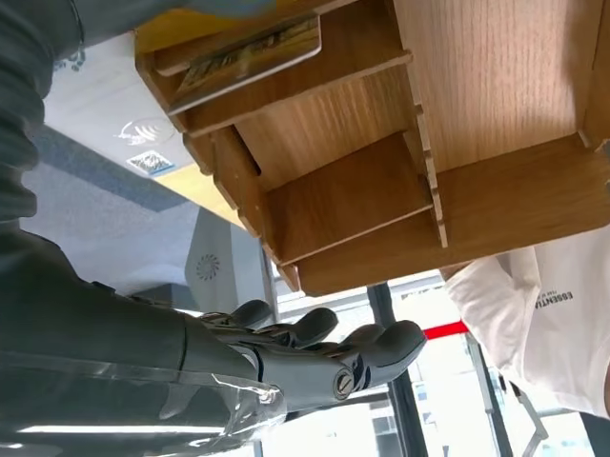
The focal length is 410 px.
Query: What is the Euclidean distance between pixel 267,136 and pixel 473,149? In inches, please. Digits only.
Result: 5.1
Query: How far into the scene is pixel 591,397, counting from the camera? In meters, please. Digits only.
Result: 0.766
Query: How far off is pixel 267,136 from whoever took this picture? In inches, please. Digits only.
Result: 9.6
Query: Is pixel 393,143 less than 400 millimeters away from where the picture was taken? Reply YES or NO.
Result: YES
